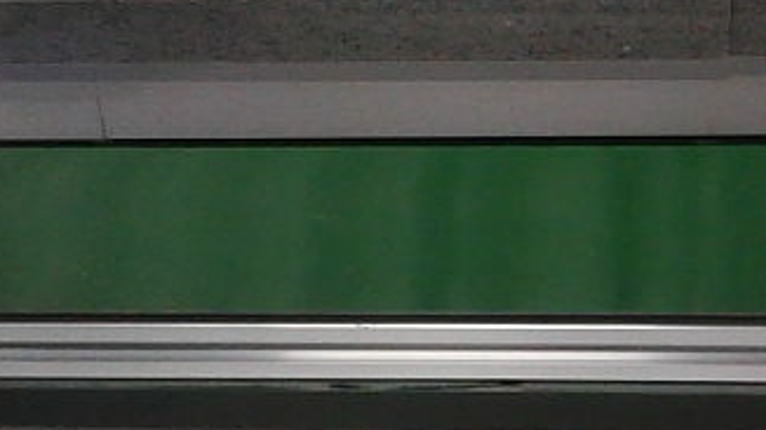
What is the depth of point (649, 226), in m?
0.415
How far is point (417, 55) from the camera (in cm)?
67.2
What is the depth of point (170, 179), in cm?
46.5
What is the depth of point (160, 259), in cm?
39.8
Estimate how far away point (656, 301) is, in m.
0.364
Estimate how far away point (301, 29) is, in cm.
65.6
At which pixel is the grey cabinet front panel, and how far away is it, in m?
(468, 97), 0.692 m
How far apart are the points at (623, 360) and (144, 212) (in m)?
0.196
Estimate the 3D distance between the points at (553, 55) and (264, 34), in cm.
16.5
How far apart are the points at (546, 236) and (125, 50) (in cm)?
37.3
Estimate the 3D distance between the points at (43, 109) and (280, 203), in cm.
34.9
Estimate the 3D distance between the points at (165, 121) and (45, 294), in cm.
34.6
